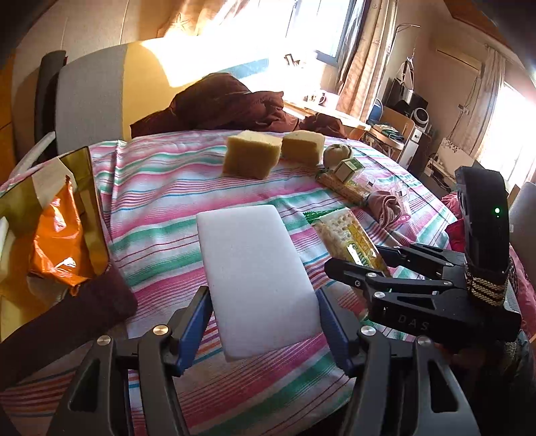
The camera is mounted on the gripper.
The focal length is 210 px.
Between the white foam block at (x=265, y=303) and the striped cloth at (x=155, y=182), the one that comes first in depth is the white foam block.
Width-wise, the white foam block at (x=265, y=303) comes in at 5.6 centimeters.
